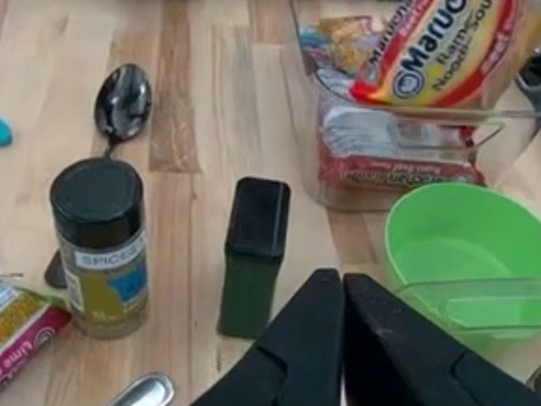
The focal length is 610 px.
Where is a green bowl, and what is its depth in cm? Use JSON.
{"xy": [467, 236], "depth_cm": 43.8}
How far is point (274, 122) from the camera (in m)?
0.516
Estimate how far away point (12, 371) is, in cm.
31.9
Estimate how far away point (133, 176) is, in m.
0.301
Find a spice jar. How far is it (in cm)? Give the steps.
Pixel: (96, 191)
Endpoints: (61, 250), (145, 246)
Span in pixels = sqrt((145 - 61)^2 + (250 - 246)^2) = 84 px
True span: about 4.1 cm
Distance from the camera = focal length * true span / span in pixels = 610 * 4.1 / 84 = 29.8 cm
